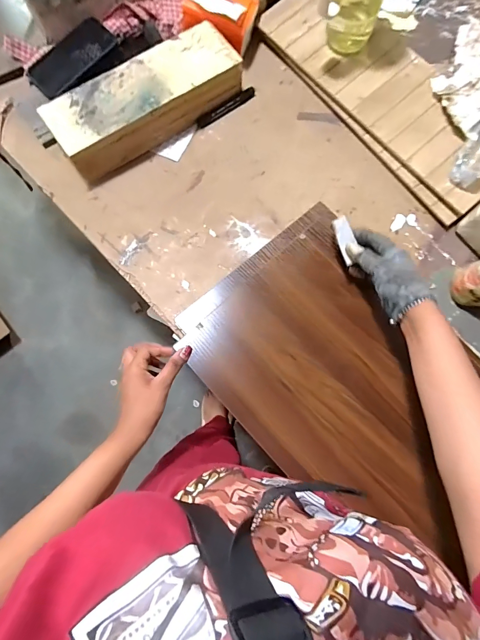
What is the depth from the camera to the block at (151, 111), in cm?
59.5
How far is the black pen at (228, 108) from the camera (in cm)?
63.7
